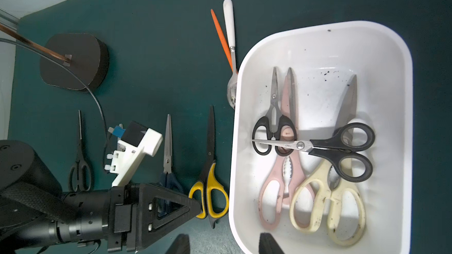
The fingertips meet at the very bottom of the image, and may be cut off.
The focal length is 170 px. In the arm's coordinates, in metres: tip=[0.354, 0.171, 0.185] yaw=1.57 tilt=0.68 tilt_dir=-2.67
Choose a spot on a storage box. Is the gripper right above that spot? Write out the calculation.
Storage box: pixel (401, 183)
Going straight down, the gripper lands at: (260, 201)
Error right in the picture ≈ 0.132 m
Error up in the picture ≈ 0.029 m
Picture right, in the arm's axes = (cos(yaw), sin(yaw)) = (cos(1.57), sin(1.57)) = (0.001, 1.000)
Picture up, in the arm's axes = (-sin(yaw), cos(yaw)) = (-1.000, 0.001)
Move = error right × picture right + error up × picture up = 0.132 × (0.001, 1.000) + 0.029 × (-1.000, 0.001) = (-0.029, 0.132) m
Target = tip + move = (0.354, 0.171) + (-0.029, 0.132) = (0.325, 0.303) m
Length of the move = √((-0.029)² + 0.132²) = 0.135 m
Lined up (within 0.02 m)? 0.135 ≥ 0.02, so no
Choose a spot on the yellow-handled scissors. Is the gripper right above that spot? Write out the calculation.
Yellow-handled scissors: pixel (208, 189)
Going straight down, the gripper lands at: (260, 201)
Error right in the picture ≈ -0.080 m
Error up in the picture ≈ 0.013 m
Picture right, in the arm's axes = (cos(yaw), sin(yaw)) = (cos(1.57), sin(1.57)) = (0.001, 1.000)
Picture up, in the arm's axes = (-sin(yaw), cos(yaw)) = (-1.000, 0.001)
Move = error right × picture right + error up × picture up = -0.080 × (0.001, 1.000) + 0.013 × (-1.000, 0.001) = (-0.013, -0.080) m
Target = tip + move = (0.354, 0.171) + (-0.013, -0.080) = (0.341, 0.091) m
Length of the move = √((-0.013)² + (-0.080)²) = 0.081 m
Lined up (within 0.02 m)? 0.081 ≥ 0.02, so no
